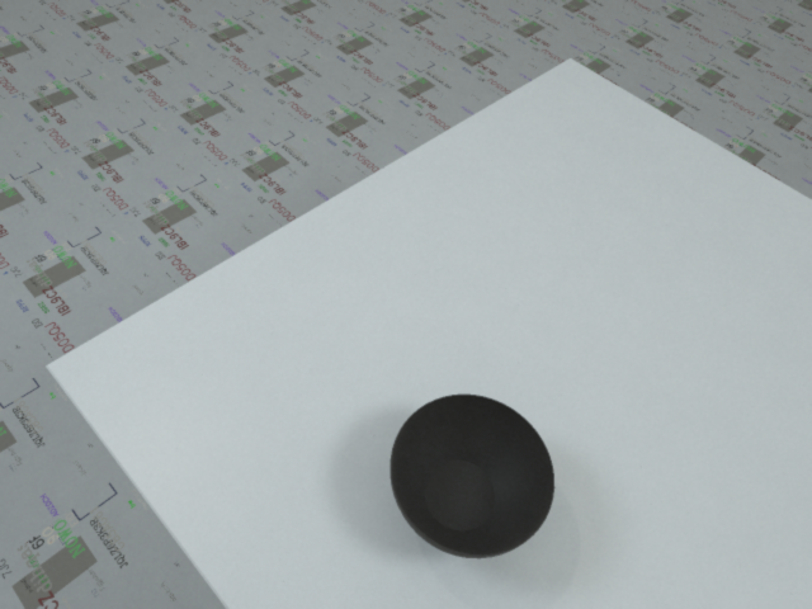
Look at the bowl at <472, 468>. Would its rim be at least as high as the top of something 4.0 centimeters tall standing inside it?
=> Yes
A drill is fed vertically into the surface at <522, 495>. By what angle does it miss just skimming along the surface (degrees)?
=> 37
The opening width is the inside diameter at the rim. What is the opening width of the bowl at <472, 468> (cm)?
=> 14.4
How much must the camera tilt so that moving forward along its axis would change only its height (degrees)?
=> 36
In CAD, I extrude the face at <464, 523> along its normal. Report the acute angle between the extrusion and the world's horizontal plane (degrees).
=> 89
